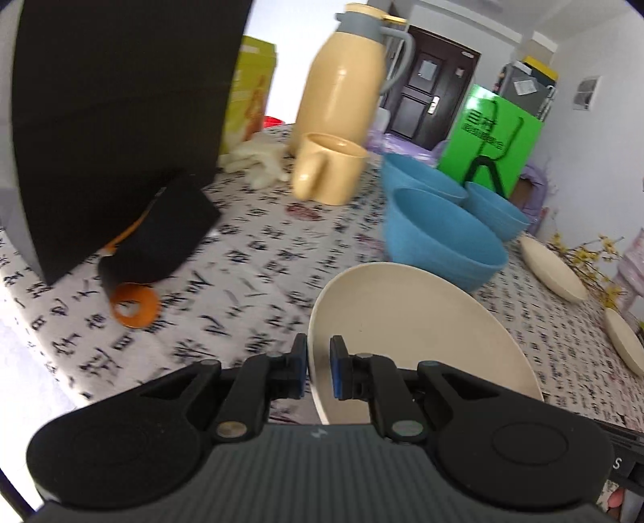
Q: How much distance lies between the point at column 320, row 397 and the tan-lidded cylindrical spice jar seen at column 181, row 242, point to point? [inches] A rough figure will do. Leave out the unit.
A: not visible
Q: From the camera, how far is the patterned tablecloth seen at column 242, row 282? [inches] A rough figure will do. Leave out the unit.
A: 10
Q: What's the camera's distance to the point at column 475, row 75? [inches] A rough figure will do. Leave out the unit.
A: 134
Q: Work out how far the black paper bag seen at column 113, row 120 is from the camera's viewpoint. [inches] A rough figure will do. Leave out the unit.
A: 7
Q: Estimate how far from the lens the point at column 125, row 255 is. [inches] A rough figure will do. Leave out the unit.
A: 8
